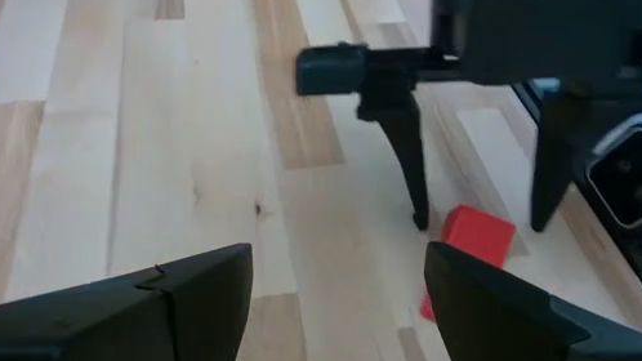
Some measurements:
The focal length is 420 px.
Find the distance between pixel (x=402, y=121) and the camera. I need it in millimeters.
204 mm.
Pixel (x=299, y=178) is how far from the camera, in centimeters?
24.5 cm.
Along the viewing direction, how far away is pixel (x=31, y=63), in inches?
10.7 in.
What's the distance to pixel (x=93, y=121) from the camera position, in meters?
0.249 m.
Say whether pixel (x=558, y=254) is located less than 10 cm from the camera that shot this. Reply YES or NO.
NO.
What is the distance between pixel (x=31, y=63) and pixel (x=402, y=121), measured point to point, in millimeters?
249 mm.
